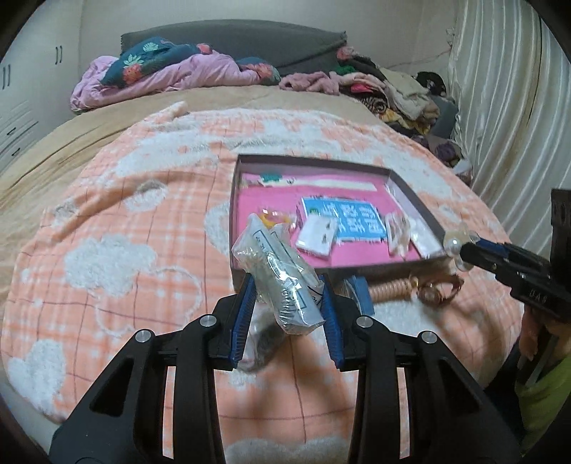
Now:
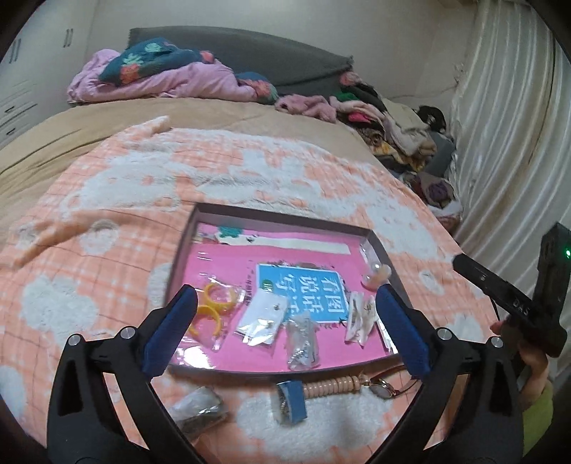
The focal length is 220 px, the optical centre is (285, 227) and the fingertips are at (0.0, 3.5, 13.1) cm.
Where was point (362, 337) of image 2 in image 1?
[402, 250]
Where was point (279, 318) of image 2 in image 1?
[331, 235]
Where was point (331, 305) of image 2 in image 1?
[370, 226]
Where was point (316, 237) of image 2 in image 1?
[346, 178]
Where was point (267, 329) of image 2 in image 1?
[323, 244]
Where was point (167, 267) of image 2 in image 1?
[221, 208]
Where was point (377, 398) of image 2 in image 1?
[427, 307]
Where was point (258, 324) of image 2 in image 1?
[314, 240]
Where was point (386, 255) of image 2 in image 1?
[409, 189]
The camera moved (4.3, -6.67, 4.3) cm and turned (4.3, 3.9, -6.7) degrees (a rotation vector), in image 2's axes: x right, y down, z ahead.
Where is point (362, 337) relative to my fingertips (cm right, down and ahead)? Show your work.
Same point in image 1: (402, 250)
Lens distortion: too large to triangulate
Depth by eye ≈ 22.9 cm
Right of the camera ≈ 9.2 cm
Down from the camera ≈ 13.2 cm
From the fingertips = (right, down, depth) - fingertips = (9.2, 13.2, 22.9) - (0.0, 3.5, 13.1) = (9.2, 9.7, 9.8) cm
Between the fingers? no
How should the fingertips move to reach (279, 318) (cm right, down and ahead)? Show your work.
Same point in image 1: (331, 235)
Lens distortion: too large to triangulate
Depth by eye ≈ 22.8 cm
Right of the camera ≈ -0.6 cm
Down from the camera ≈ 10.1 cm
From the fingertips = (right, down, depth) - fingertips = (-0.6, 10.1, 22.8) - (0.0, 3.5, 13.1) = (-0.6, 6.6, 9.7) cm
Between the fingers? no
